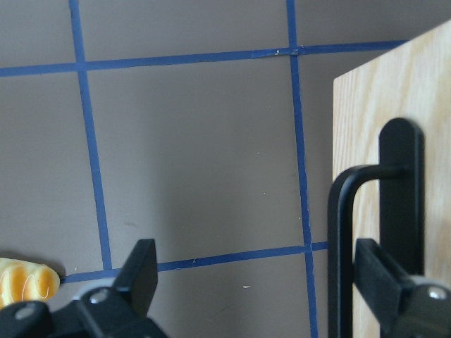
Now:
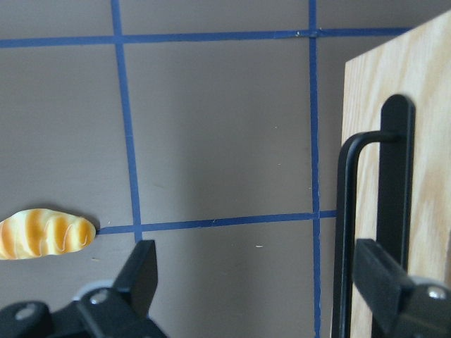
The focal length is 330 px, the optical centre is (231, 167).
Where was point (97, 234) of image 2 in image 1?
[62, 283]
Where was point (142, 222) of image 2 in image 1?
[113, 267]
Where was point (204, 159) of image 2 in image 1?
[181, 192]
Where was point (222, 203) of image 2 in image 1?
[203, 241]
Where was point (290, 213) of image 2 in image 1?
[280, 247]
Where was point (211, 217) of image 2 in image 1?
[192, 256]
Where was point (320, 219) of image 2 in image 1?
[313, 252]
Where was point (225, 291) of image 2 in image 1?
out of view
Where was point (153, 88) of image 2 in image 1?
[121, 117]
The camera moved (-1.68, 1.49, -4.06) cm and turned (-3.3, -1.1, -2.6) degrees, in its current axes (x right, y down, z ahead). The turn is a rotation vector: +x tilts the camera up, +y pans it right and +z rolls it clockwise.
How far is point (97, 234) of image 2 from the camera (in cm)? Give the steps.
In image 1: (62, 283)
Lens distortion: small
Without the rotation = (62, 283) rotated by (3.3, 1.1, 2.6) degrees = (68, 254)
Disparity in x = 68 − 97 = -29 px
Pixels from centre = 68 − 231 = -163 px
Depth = (focal length × move right − pixels from centre × move ahead) / disparity = (330 × (-1.68) − (-163) × (-4.06)) / (-29) = (-554.4 − 661.78) / (-29) = -1216.18 / (-29) = 41.9 cm
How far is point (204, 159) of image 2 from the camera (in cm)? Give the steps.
In image 1: (181, 192)
Lens distortion: small
Without the rotation = (181, 192) rotated by (3.3, 1.1, 2.6) degrees = (187, 171)
Disparity in x = 187 − 204 = -17 px
Pixels from centre = 187 − 231 = -44 px
Depth = (focal length × move right − pixels from centre × move ahead) / disparity = (330 × (-1.68) − (-44) × (-4.06)) / (-17) = (-554.4 − 178.64) / (-17) = -733.04 / (-17) = 43.1 cm
